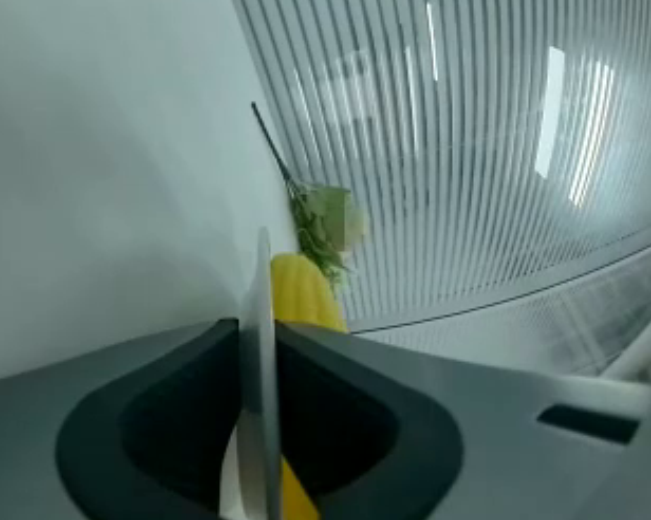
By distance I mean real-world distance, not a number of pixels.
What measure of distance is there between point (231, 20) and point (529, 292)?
0.99 meters

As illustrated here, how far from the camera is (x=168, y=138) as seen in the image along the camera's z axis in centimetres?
11.9

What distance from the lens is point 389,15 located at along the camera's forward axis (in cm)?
35.3

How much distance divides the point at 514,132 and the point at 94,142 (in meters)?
0.63

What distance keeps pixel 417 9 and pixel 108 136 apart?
44.7 cm

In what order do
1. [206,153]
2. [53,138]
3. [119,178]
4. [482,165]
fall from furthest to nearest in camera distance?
[482,165] → [206,153] → [119,178] → [53,138]

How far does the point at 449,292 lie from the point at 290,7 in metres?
0.79

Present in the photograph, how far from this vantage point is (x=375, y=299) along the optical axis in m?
0.86

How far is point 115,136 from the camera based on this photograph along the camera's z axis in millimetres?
83

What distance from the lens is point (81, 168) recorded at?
68 mm

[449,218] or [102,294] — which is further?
[449,218]

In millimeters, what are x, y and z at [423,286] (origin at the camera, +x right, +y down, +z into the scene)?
(250, 71, 843)

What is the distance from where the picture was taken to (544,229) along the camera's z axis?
2.393 ft

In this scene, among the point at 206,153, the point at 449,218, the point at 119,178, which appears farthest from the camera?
the point at 449,218

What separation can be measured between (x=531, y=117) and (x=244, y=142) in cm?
52.3

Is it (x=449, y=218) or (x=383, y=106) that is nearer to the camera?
(x=383, y=106)

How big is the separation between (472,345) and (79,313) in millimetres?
1230

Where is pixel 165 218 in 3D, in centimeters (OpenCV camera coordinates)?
(-6.2, -1.4, 11.3)

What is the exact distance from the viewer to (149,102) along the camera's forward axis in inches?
4.13

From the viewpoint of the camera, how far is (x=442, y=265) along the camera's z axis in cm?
78.6

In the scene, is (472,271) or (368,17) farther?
(472,271)

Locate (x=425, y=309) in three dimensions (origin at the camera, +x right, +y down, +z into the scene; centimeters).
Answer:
(28.0, 14.3, 92.9)

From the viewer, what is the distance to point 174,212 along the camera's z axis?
0.394ft
